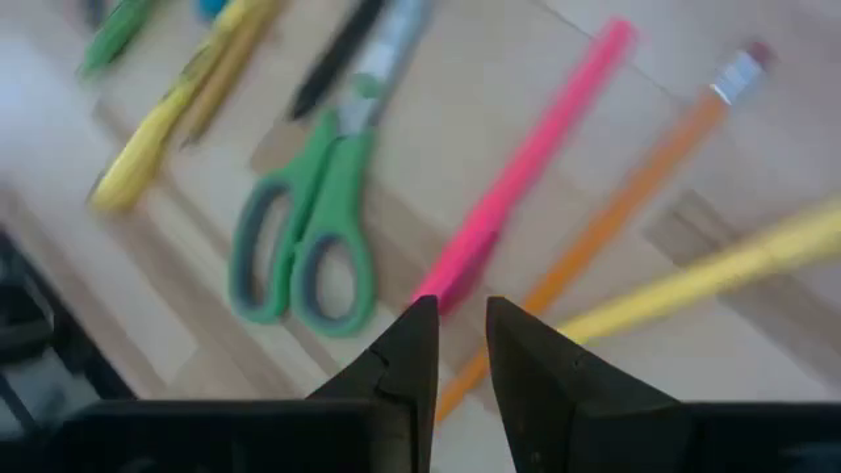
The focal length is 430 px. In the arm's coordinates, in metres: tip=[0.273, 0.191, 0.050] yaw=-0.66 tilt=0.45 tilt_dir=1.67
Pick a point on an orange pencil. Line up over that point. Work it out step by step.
Orange pencil: at (743, 71)
Spot straight below the gripper: (498, 278)
Offset right in the image ≈ 0.083 m
Offset up in the image ≈ 0.076 m
Image right, in the arm's axes = (cos(yaw), sin(yaw)) = (cos(-0.66), sin(-0.66)) = (0.790, -0.613)
Image up, in the arm's axes = (-sin(yaw), cos(yaw)) = (0.613, 0.790)
Move = offset right * image right + offset up * image up = 0.083 * (0.790, -0.613) + 0.076 * (0.613, 0.790) = (0.112, 0.009) m
Goal = tip + move = (0.273, 0.191) + (0.112, 0.009) = (0.385, 0.200) m
Length of the move = sqrt(0.112^2 + 0.009^2) = 0.112 m
Lined up already (within 0.02 m)? 0.112 >= 0.02, so no
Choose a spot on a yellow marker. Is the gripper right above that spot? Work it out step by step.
Yellow marker: at (124, 181)
Spot straight below the gripper: (498, 278)
Offset right in the image ≈ -0.193 m
Offset up in the image ≈ 0.043 m
Image right, in the arm's axes = (cos(yaw), sin(yaw)) = (cos(-0.66), sin(-0.66)) = (0.790, -0.613)
Image up, in the arm's axes = (-sin(yaw), cos(yaw)) = (0.613, 0.790)
Move = offset right * image right + offset up * image up = -0.193 * (0.790, -0.613) + 0.043 * (0.613, 0.790) = (-0.126, 0.152) m
Goal = tip + move = (0.273, 0.191) + (-0.126, 0.152) = (0.147, 0.343) m
Length of the move = sqrt((-0.126)^2 + 0.152^2) = 0.197 m
Lined up (within 0.02 m)? 0.197 >= 0.02, so no
